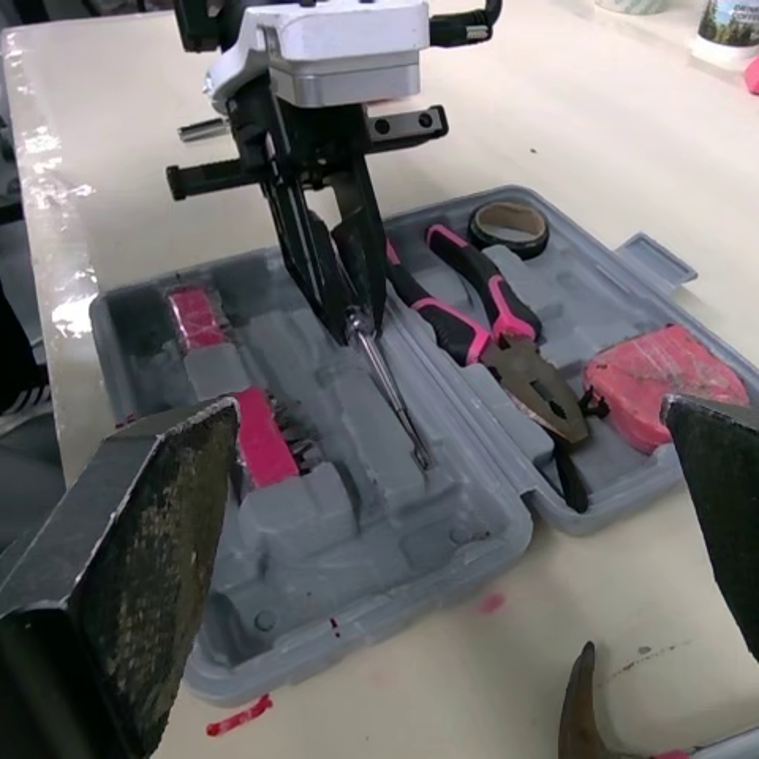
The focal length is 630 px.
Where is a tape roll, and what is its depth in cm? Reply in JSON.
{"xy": [511, 226], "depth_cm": 34.7}
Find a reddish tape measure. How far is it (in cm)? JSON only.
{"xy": [661, 381], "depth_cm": 25.3}
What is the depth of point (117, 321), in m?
0.282
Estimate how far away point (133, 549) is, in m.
0.064
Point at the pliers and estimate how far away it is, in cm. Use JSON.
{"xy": [495, 324], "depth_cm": 28.1}
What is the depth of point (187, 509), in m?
0.079
